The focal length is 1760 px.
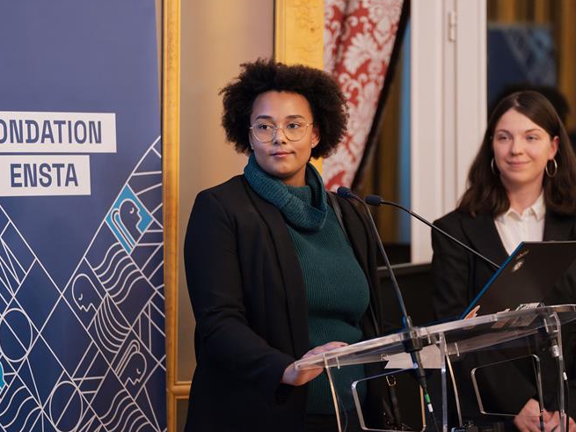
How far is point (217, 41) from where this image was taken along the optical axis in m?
6.52

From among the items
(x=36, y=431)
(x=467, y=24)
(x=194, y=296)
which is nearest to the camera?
(x=194, y=296)

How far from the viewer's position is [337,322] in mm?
4846

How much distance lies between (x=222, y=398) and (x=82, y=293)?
3.68ft

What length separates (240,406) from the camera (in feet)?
14.9

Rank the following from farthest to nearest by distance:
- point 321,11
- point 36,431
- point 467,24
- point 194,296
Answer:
1. point 467,24
2. point 321,11
3. point 36,431
4. point 194,296

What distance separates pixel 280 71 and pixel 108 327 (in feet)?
3.51

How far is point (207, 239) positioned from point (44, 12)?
126 cm

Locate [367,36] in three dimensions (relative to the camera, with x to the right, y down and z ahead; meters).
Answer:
(0.36, -0.82, 8.07)

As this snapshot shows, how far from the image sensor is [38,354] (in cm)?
542

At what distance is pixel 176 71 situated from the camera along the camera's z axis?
20.6 ft

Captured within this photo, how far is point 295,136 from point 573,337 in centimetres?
161

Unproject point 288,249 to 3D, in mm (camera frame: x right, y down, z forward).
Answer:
(2, 90, 4738)

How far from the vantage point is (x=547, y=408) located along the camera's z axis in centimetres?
423

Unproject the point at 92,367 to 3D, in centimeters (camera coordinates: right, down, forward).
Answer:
(-62, 48, 559)

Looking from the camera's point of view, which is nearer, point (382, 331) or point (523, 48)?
point (382, 331)

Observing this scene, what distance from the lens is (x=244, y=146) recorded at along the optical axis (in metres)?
5.39

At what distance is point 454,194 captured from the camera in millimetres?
8154

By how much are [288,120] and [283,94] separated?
0.12 meters

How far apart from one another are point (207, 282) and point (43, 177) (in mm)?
1172

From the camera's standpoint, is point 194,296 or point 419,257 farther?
point 419,257

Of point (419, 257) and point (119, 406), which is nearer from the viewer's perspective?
point (119, 406)

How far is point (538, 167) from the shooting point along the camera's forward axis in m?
6.26
